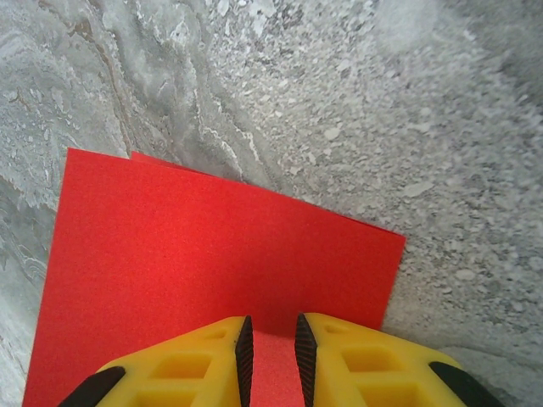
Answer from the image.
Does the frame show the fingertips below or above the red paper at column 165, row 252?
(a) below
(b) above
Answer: a
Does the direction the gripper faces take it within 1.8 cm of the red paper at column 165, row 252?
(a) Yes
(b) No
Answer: b
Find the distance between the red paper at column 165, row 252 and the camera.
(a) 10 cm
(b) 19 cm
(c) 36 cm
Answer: a
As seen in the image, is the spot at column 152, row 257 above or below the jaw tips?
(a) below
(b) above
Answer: b
